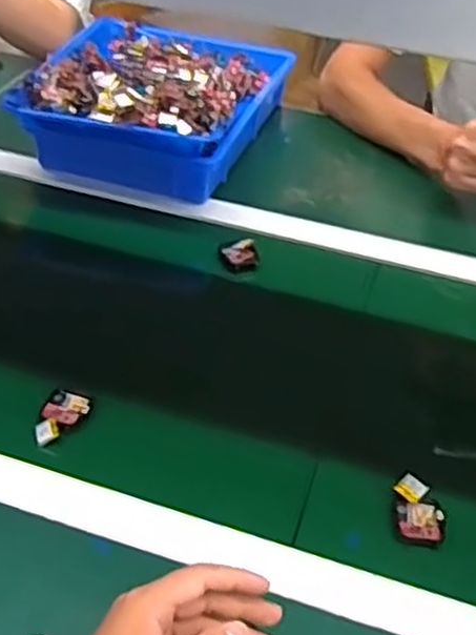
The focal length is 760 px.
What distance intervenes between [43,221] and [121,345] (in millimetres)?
284

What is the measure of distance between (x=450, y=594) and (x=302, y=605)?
0.112 metres

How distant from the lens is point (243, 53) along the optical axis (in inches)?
42.24

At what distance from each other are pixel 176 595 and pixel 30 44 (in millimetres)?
904

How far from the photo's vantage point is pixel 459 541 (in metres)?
0.555

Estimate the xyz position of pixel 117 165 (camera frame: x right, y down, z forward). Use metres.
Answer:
(-0.138, -0.169, 0.881)

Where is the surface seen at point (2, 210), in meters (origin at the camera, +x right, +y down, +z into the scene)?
(-0.401, -0.178, 1.301)

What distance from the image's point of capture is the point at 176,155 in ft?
2.745

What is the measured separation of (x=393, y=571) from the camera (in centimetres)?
54.7

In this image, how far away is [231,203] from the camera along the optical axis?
35.00 inches

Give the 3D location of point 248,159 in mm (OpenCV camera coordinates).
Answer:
(12, -191, 961)

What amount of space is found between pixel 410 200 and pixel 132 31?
1.399ft

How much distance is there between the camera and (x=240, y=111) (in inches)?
36.17

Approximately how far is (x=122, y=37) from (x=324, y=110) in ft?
0.922

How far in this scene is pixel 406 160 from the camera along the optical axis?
101.3cm

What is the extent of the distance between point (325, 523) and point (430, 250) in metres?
0.389

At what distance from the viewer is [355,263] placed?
2.694ft

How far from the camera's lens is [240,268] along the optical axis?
2.636 ft
